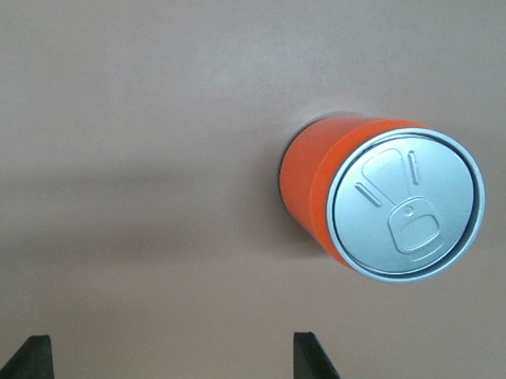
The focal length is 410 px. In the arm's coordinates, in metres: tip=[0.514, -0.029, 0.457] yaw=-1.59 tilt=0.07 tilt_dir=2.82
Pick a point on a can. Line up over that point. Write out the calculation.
Can: at (325, 194)
Going straight down, the gripper lands at: (196, 174)
Error right in the picture ≈ 0.137 m
Error up in the picture ≈ 0.006 m (measured in the arm's xy plane; from this camera angle, the point appears below the landing spot)
Picture right, in the arm's axes = (cos(yaw), sin(yaw)) = (cos(-1.59), sin(-1.59)) = (-0.019, -1.000)
Picture up, in the arm's axes = (-sin(yaw), cos(yaw)) = (1.000, -0.019)
Move = error right · picture right + error up · picture up = 0.137 · (-0.019, -1.000) + 0.006 · (1.000, -0.019) = (0.003, -0.137) m
Goal = tip + move = (0.514, -0.029) + (0.003, -0.137) = (0.517, -0.166) m
Distance to move = √(0.003² + (-0.137)²) = 0.137 m
Lined up already (within 0.02 m)? 0.137 ≥ 0.02, so no
